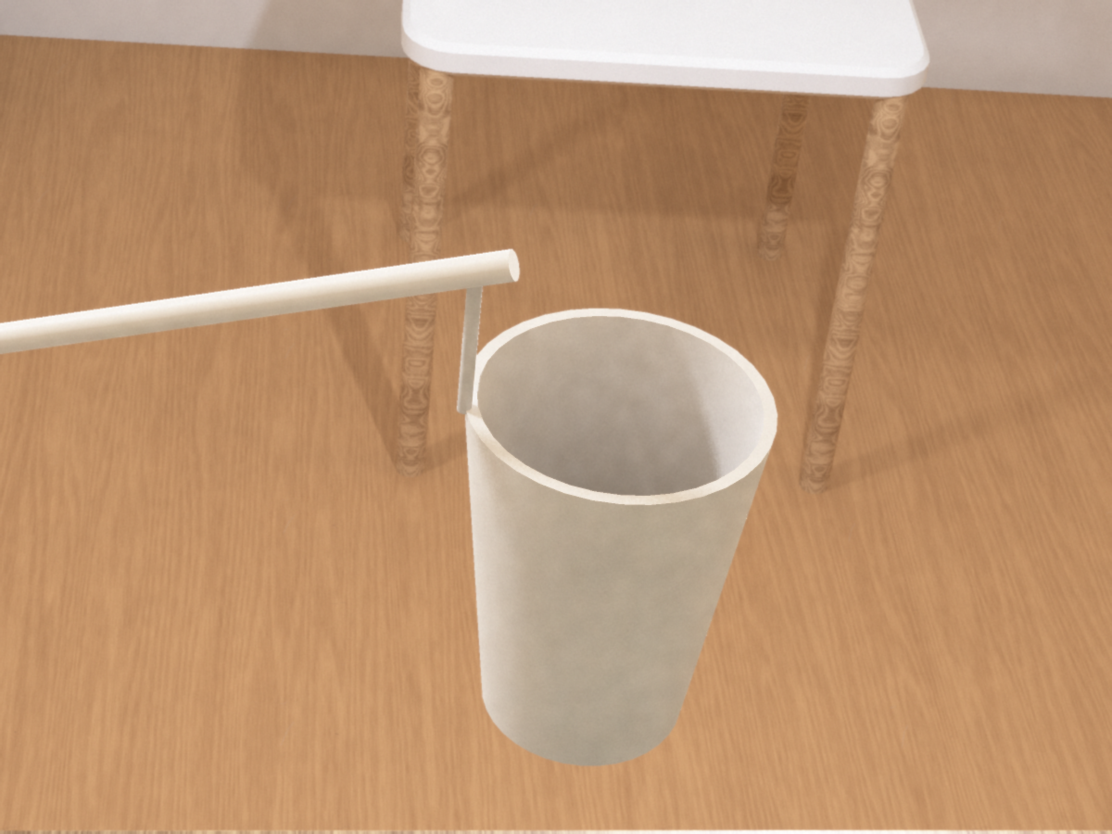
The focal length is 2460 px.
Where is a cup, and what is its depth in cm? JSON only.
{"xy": [600, 563], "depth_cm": 54.0}
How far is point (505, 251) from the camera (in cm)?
52.1
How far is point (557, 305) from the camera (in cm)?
250.5
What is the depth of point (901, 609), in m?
2.191
